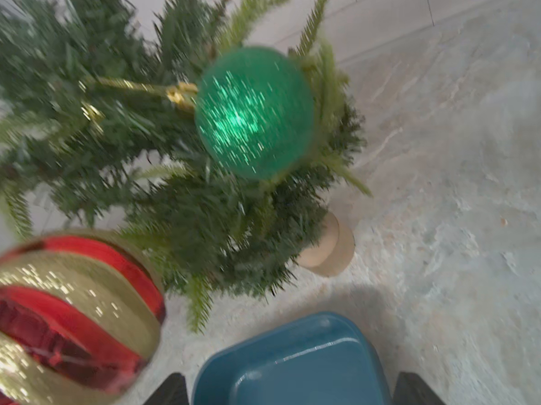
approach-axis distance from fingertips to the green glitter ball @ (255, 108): 77 millimetres.
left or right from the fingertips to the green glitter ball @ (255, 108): Left.
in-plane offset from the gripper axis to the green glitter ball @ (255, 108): 16 millimetres left, 65 millimetres up.
